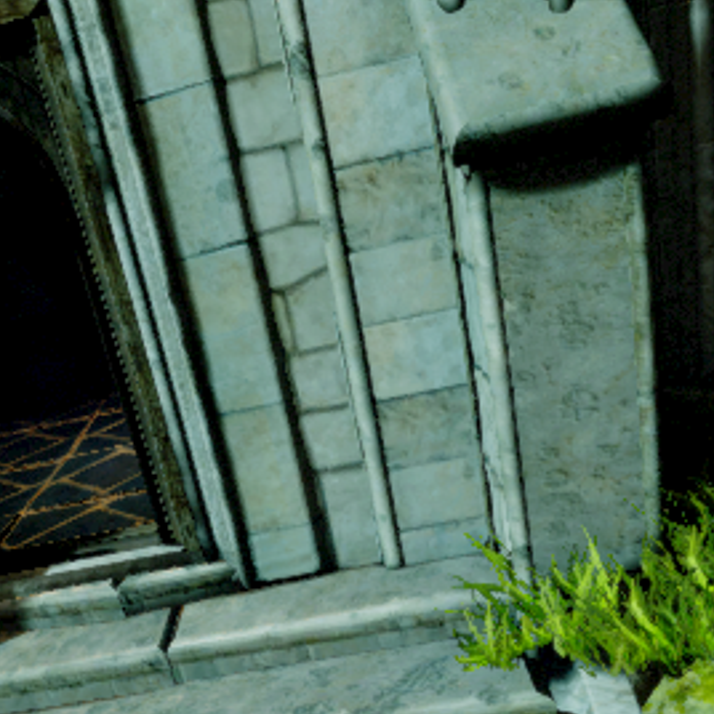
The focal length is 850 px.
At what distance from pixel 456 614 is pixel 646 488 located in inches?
38.7

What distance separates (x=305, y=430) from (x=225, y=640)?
3.45ft

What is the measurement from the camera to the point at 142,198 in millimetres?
3639

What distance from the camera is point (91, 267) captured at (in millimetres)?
3920

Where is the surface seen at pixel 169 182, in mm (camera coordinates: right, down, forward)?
(-813, -715, 3692)

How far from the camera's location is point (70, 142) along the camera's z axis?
3684 millimetres

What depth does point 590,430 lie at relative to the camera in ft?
10.9

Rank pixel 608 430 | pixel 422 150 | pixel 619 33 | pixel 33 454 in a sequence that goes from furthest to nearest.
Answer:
pixel 33 454 > pixel 422 150 > pixel 608 430 > pixel 619 33

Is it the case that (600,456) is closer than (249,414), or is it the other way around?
(600,456)

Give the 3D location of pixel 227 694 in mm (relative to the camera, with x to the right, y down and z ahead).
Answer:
(-582, 1520, 3609)

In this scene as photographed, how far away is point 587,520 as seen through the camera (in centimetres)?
343

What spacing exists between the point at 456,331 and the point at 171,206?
53.3 inches

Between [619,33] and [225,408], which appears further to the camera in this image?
[225,408]

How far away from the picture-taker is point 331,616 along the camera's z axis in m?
3.77

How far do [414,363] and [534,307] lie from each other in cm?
83

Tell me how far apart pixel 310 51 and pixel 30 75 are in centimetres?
121

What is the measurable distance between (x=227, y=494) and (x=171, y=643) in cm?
75

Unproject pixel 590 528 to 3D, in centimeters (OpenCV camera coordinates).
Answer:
(91, 70, 344)

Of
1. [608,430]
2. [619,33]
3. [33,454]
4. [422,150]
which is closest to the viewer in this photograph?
[619,33]

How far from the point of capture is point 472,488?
4.08 metres

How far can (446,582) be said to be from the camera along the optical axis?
392 centimetres

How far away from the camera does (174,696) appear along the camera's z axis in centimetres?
366

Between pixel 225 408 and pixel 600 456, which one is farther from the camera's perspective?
pixel 225 408
